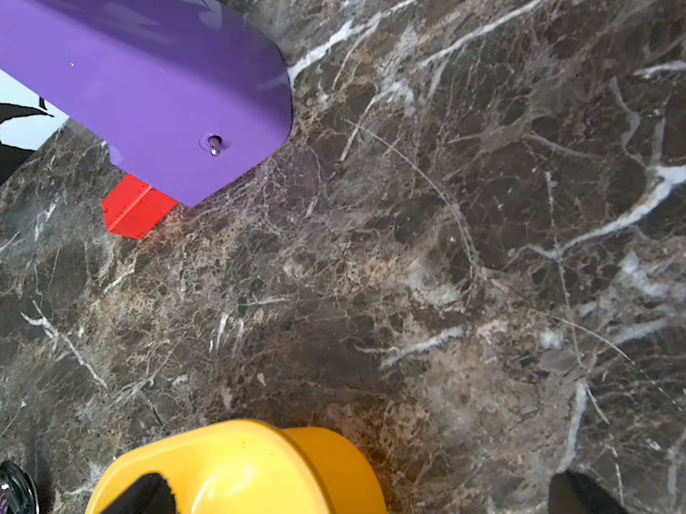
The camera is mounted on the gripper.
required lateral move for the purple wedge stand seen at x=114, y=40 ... left
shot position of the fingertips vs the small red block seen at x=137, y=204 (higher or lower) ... lower
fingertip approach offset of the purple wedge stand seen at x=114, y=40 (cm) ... 16.8
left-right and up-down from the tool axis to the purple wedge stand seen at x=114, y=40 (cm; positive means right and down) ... (-12.0, -7.5)
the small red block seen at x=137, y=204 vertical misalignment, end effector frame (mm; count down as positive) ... 36
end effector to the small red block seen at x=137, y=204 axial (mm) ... 240
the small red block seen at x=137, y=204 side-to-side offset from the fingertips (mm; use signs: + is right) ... -168
